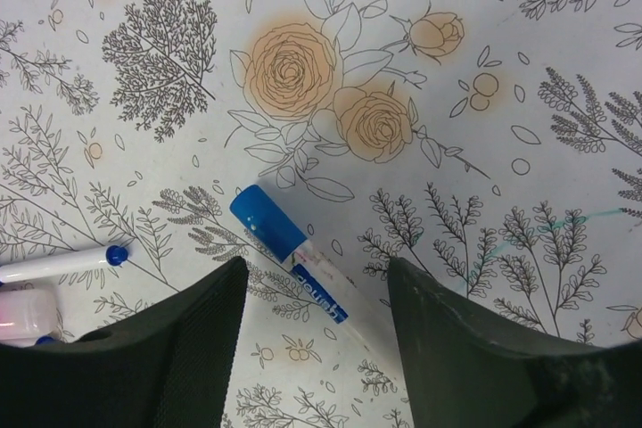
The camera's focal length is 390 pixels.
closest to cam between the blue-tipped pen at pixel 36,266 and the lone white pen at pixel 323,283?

The lone white pen.

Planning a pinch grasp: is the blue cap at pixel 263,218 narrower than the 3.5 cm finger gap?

Yep.

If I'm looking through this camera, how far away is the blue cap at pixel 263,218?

About 14.9 cm.

